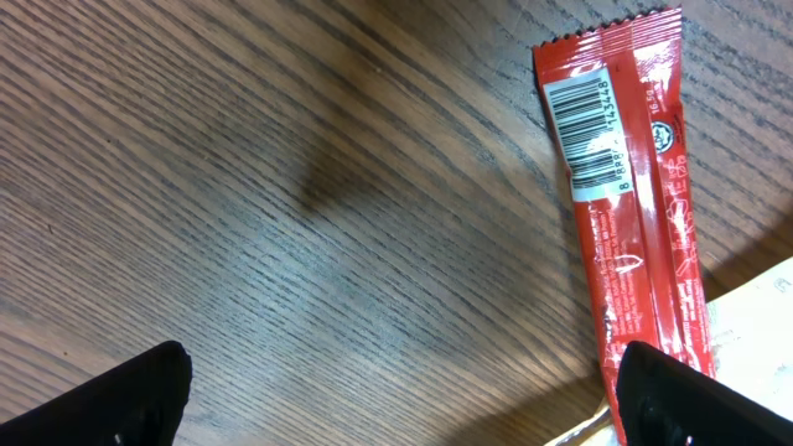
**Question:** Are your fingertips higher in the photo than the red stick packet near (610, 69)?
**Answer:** No.

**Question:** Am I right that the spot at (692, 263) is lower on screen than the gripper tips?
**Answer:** No.

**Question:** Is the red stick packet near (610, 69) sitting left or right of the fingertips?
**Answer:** For the red stick packet near (610, 69), it's right.

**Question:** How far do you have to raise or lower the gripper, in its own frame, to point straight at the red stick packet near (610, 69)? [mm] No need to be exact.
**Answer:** You need 63mm up.

